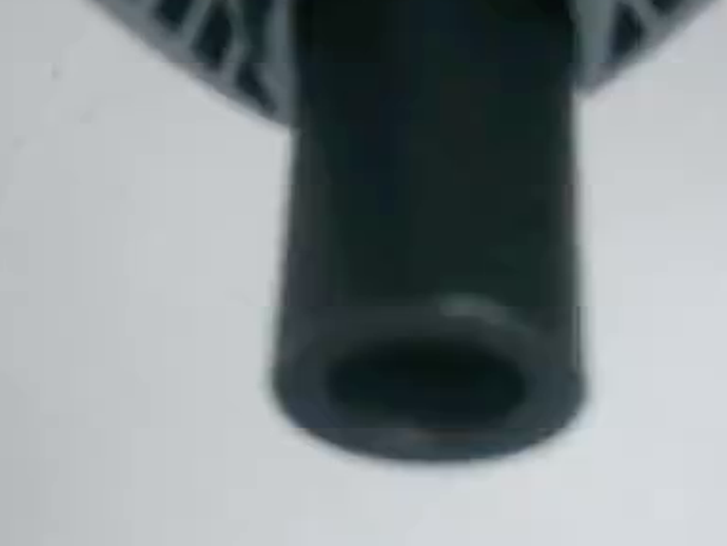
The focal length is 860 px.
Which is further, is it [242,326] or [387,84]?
[242,326]

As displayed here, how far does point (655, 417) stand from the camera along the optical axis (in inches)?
12.20

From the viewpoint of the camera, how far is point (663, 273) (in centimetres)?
30.8

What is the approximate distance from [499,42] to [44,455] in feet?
0.792

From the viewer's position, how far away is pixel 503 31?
0.311 ft

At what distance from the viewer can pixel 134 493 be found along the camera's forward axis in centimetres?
28.9

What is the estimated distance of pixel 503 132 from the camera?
3.55 inches

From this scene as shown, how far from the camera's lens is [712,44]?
1.005ft

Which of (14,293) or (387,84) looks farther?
(14,293)

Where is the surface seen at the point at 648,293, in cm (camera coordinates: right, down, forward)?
(10.0, 0.7, 30.8)

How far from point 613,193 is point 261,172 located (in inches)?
4.84

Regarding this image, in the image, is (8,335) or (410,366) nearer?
(410,366)

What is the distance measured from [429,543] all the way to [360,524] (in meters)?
0.025

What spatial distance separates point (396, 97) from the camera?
91 millimetres

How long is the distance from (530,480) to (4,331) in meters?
0.184

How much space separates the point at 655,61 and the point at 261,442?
0.622 feet

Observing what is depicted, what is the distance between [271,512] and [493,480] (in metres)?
0.077

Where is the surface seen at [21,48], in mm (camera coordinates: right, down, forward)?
(-112, -74, 278)

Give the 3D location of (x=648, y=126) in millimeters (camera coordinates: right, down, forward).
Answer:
(100, -52, 305)

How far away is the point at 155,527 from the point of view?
0.291 metres

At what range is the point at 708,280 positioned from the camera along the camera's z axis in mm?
310
